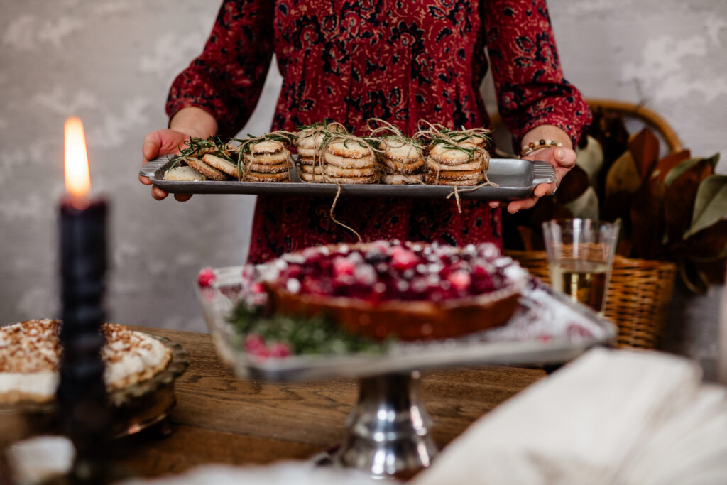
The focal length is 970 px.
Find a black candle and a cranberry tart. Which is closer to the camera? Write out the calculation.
Black candle: at (83, 307), depth: about 66.4 cm
Cranberry tart: at (400, 289), depth: about 78.3 cm
Depths: 66.4 < 78.3
Closer to the camera: black candle
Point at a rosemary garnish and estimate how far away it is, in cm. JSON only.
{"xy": [302, 332], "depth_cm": 72.4}
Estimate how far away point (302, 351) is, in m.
0.710
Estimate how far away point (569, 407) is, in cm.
70.3
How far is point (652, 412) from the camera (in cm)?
69.5
